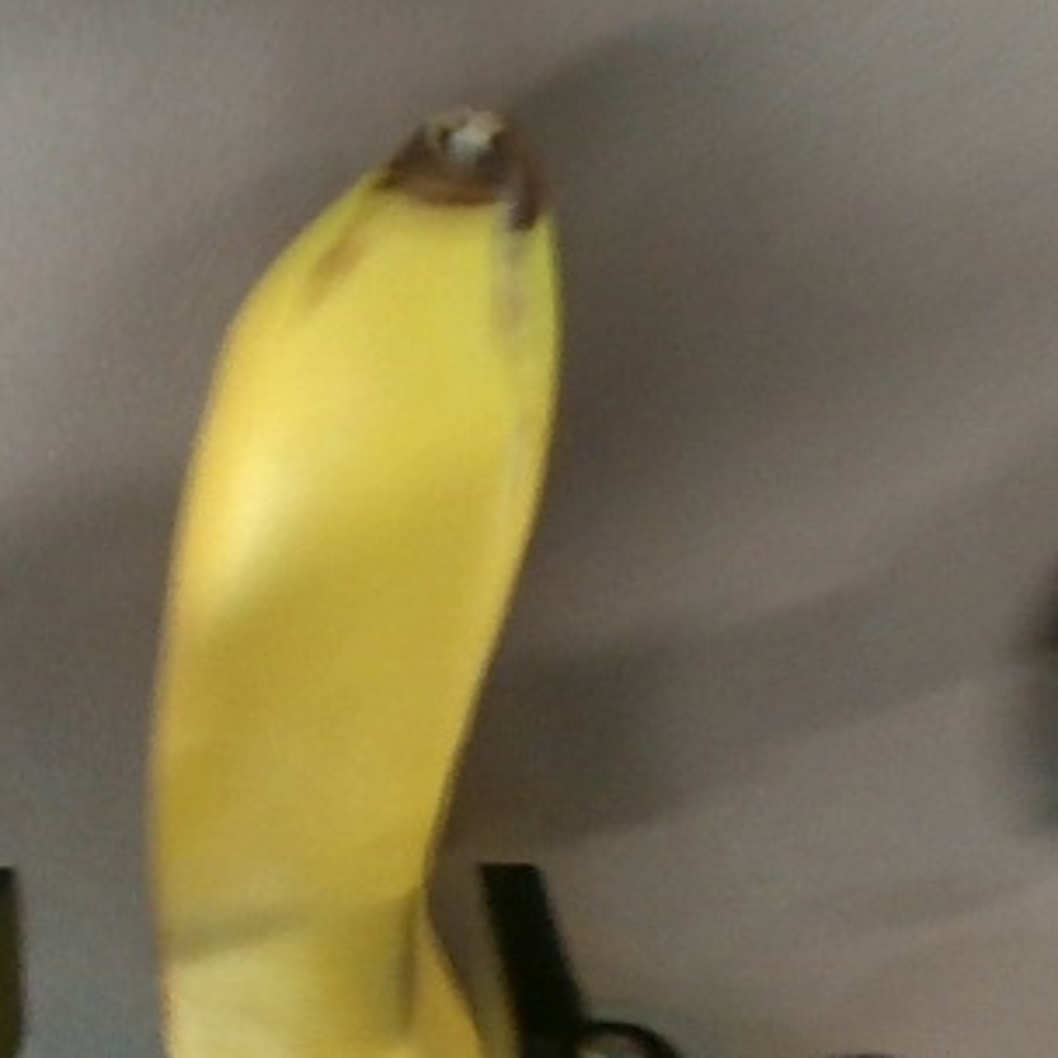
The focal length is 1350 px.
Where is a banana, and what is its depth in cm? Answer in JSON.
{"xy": [381, 401], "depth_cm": 12.3}
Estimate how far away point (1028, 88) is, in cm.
14.2
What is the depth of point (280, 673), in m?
0.133
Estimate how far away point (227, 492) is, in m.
0.129
